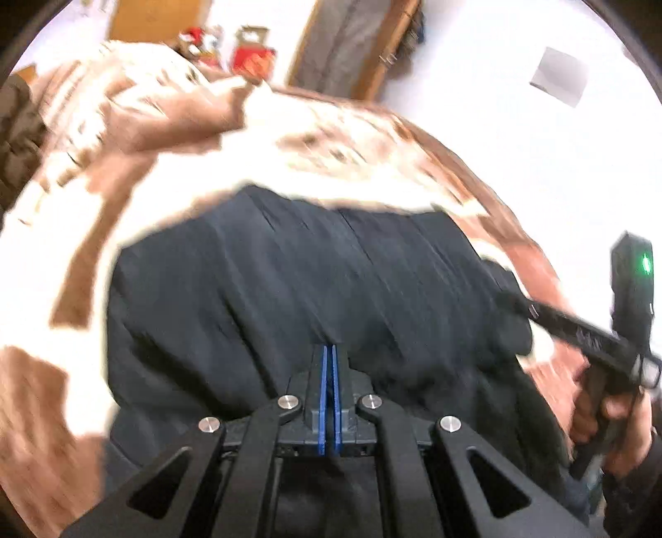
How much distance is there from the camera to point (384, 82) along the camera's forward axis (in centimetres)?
200.8

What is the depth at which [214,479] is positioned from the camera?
4.4 cm

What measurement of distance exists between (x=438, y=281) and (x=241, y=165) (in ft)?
1.157

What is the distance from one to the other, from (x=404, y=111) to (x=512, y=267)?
210.6 centimetres

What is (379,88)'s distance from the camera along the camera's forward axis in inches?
82.52

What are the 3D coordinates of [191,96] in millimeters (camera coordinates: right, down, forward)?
(-272, -378, 349)

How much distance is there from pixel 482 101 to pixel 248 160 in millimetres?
1658

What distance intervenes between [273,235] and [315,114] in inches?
18.94

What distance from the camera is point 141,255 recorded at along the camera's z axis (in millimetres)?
171

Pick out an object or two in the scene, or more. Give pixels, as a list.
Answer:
- large black jacket (298, 282)

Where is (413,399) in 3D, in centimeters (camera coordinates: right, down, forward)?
(5.9, 7.9, 15.6)

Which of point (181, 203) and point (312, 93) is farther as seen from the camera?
point (312, 93)

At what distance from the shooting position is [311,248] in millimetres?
201

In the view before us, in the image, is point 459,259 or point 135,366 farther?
point 459,259

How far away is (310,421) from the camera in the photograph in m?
0.064

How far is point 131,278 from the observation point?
15.9cm

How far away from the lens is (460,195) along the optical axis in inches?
22.19

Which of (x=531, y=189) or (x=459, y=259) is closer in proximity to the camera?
(x=459, y=259)
